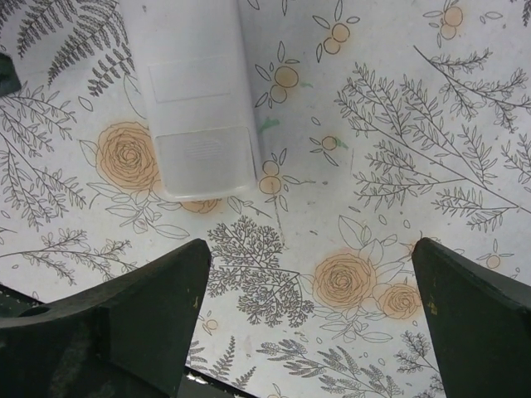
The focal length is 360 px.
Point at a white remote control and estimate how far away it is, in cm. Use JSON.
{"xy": [186, 41], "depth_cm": 17.1}
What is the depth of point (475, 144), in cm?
21.0
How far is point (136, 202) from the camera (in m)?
0.210
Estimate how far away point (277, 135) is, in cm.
20.3
